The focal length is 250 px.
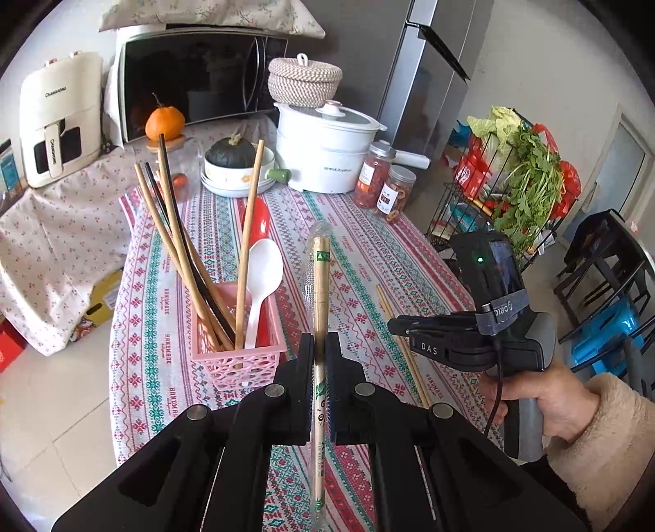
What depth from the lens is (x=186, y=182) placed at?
19.01 inches

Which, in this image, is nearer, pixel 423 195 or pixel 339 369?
pixel 339 369

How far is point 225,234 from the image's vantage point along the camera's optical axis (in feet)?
1.350

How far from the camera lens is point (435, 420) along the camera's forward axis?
0.061m

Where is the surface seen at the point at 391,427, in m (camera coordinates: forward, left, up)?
(0.061, -0.020, -0.044)

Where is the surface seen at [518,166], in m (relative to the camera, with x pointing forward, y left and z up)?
(0.335, -0.382, 0.211)

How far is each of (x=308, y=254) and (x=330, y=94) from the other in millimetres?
384

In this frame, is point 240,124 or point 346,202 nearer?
point 346,202

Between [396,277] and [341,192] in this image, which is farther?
[341,192]

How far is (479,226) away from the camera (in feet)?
1.738

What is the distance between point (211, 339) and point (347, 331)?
7.34 inches

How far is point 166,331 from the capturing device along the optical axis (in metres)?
0.275

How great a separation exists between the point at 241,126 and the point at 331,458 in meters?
0.811

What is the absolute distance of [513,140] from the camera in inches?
13.61

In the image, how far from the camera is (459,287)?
0.432 m

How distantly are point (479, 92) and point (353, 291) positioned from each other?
10.334 feet

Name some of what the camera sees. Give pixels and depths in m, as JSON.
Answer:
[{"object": "white pot", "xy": [328, 152], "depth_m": 0.467}, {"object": "pink basket", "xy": [242, 360], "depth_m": 0.199}, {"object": "dark squash", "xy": [236, 164], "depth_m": 0.438}, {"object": "white spoon", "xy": [262, 278], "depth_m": 0.219}, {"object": "patterned tablecloth", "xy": [369, 262], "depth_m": 0.441}, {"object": "red spoon", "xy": [258, 221], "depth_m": 0.220}]

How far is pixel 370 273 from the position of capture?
421 millimetres
